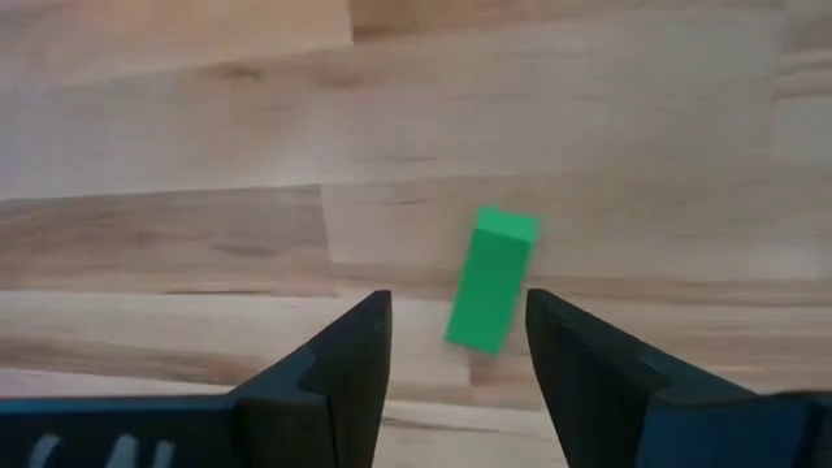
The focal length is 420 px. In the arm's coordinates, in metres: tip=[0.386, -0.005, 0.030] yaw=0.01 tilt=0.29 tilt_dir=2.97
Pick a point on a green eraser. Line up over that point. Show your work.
Green eraser: at (490, 280)
Where the gripper would land: (485, 261)
Error right in the image: about 0.002 m
Error up in the image: about -0.006 m
Image right, in the arm's axes = (cos(yaw), sin(yaw)) = (cos(0.01), sin(0.01)) = (1.000, 0.010)
Image up, in the arm's axes = (-sin(yaw), cos(yaw)) = (-0.010, 1.000)
Move = error right * image right + error up * image up = 0.002 * (1.000, 0.010) + (-0.006) * (-0.010, 1.000) = (0.002, -0.006) m
Goal = tip + move = (0.386, -0.005) + (0.002, -0.006) = (0.388, -0.011) m
Length of the move = sqrt(0.002^2 + (-0.006)^2) = 0.006 m
Lined up before the move (within 0.02 m)? 0.006 < 0.02, so yes
